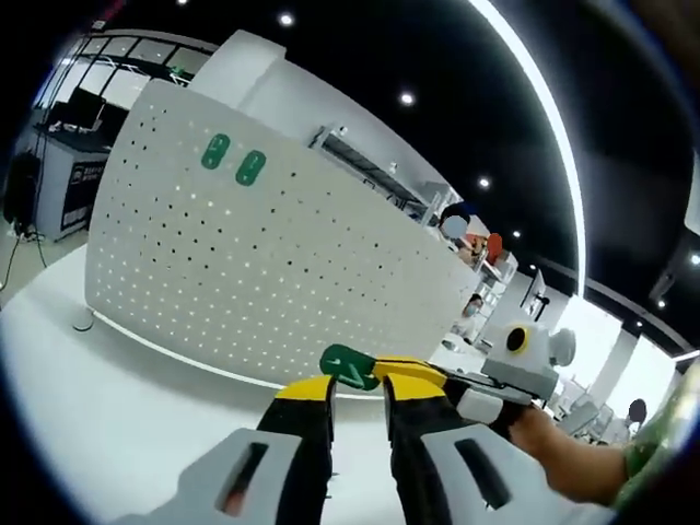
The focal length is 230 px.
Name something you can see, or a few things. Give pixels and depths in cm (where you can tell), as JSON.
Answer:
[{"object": "white table", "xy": [109, 415]}, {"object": "white pegboard mounting plate", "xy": [263, 275], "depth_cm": 29.1}]

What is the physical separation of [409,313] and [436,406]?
0.36 metres

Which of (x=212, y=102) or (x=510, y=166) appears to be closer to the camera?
(x=212, y=102)

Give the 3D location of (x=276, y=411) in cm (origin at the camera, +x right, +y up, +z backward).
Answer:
(-3.2, -5.7, -7.5)

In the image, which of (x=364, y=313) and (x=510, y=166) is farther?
(x=510, y=166)

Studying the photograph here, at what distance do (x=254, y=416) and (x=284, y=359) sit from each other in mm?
113

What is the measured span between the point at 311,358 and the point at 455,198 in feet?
10.10

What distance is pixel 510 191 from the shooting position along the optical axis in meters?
2.85

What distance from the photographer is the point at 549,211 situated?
2.56 meters

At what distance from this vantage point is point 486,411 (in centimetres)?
11.5

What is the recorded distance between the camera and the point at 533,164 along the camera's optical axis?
6.711 ft

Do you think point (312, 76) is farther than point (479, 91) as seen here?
Yes

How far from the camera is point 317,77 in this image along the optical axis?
2090 millimetres

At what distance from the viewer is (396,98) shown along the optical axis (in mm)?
2299

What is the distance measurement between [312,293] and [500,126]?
2.85 m

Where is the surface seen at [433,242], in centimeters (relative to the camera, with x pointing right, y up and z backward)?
(13.5, 4.5, -38.4)

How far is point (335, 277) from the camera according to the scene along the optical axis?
1.097ft

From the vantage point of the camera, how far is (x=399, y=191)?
8.981 ft
